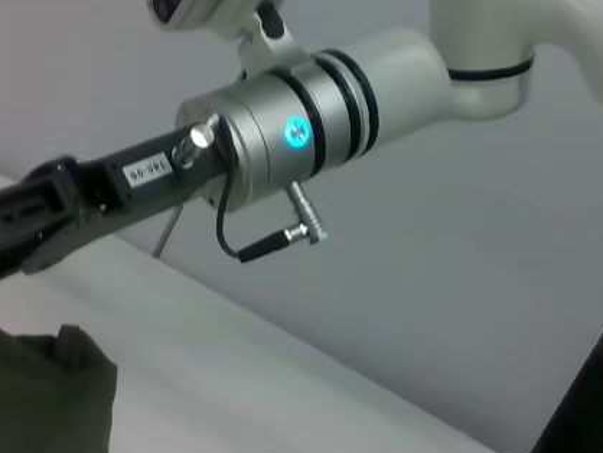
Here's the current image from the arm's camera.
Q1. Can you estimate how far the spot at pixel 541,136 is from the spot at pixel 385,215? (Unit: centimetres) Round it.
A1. 15 cm.

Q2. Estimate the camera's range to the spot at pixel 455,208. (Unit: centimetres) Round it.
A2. 80 cm.

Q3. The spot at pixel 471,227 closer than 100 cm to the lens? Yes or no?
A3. Yes.

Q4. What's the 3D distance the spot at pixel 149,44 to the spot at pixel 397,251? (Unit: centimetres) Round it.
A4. 31 cm.

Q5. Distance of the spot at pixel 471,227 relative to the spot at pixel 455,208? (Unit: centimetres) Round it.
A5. 2 cm.

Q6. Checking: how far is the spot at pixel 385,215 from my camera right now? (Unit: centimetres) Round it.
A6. 81 cm.

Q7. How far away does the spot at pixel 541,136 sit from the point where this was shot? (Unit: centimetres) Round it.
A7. 78 cm.

